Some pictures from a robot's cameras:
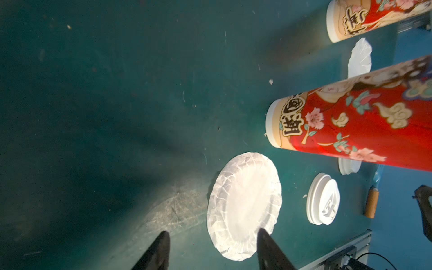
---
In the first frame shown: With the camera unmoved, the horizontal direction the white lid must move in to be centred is left.
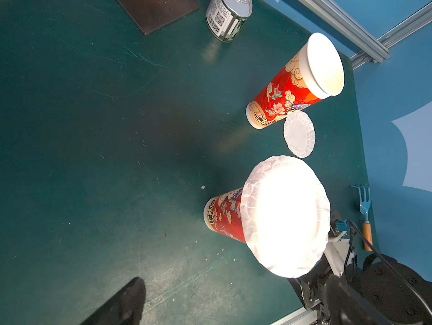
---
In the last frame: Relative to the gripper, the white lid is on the right.
